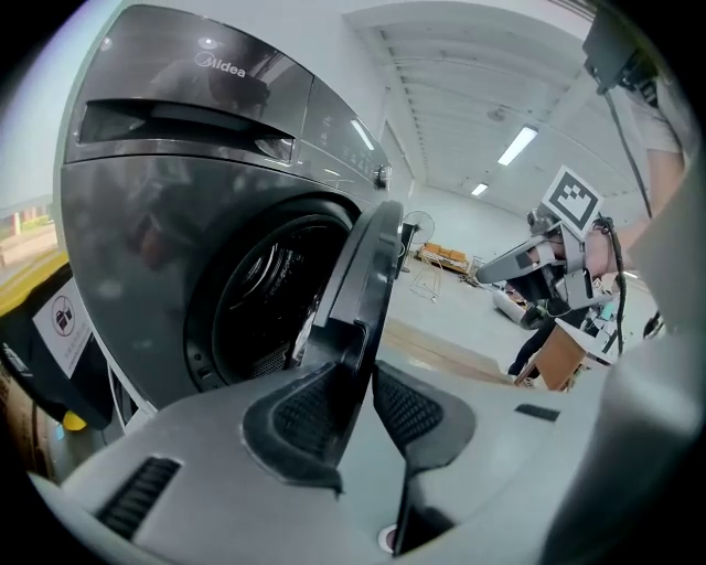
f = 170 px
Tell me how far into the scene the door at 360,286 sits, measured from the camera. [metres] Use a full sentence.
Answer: The picture puts the door at 360,286 at a depth of 0.10 metres.
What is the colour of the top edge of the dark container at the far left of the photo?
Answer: Bright yellow
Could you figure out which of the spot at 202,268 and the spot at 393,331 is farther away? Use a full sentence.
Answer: Out of the spot at 202,268 and the spot at 393,331, the one further from the camera is the spot at 393,331.
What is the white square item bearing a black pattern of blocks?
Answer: It is a fiducial marker used for visual tracking.
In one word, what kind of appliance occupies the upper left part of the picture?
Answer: Washer
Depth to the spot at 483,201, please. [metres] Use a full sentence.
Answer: Relative to the camera, the spot at 483,201 sits at a depth of 4.34 metres.
